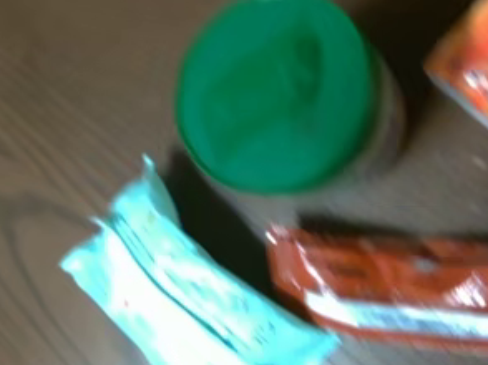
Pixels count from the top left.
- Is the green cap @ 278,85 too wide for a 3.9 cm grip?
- yes
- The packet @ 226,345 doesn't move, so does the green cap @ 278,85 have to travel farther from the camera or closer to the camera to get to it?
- farther
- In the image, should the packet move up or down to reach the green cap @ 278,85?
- up
